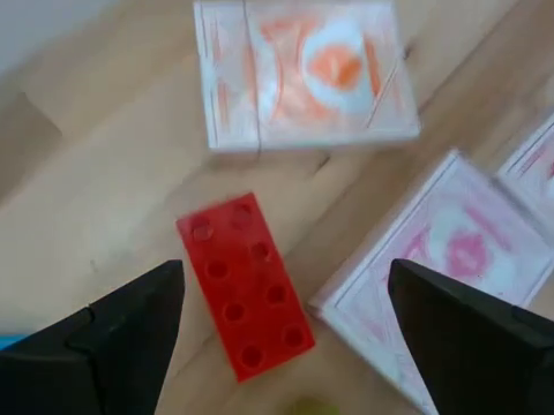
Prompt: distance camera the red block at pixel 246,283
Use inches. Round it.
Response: 5 in

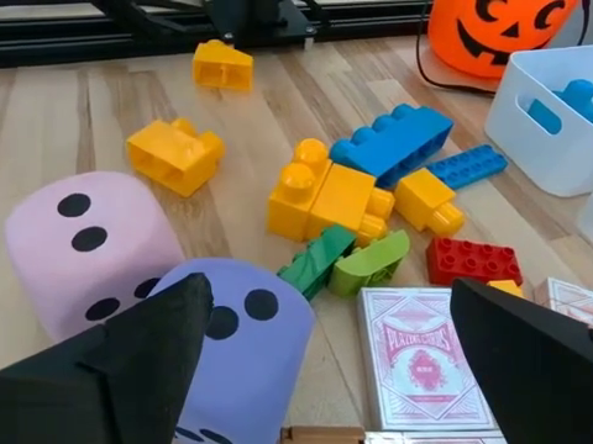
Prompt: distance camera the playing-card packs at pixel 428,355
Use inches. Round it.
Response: 10 in

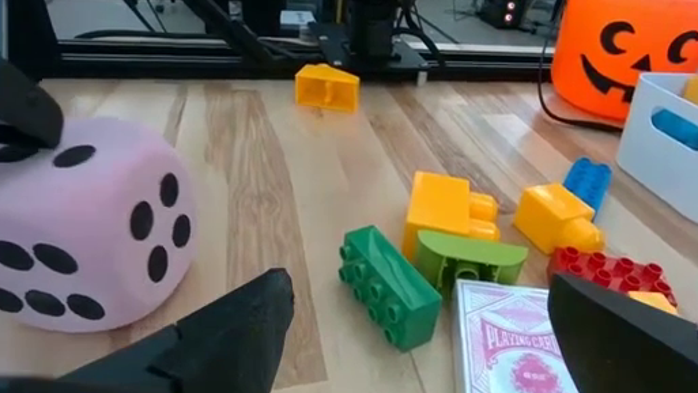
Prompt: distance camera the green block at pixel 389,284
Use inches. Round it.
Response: 8 in

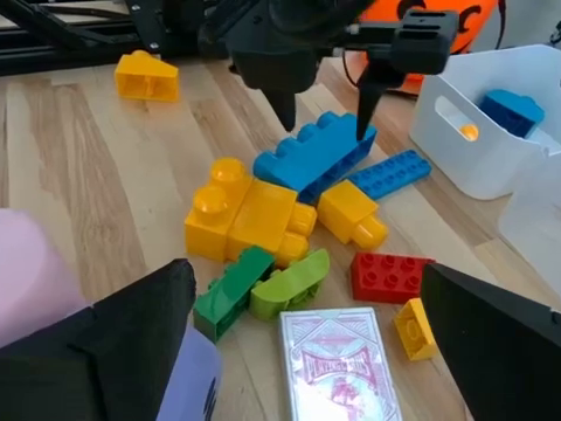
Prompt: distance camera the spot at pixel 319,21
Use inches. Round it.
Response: 8 in

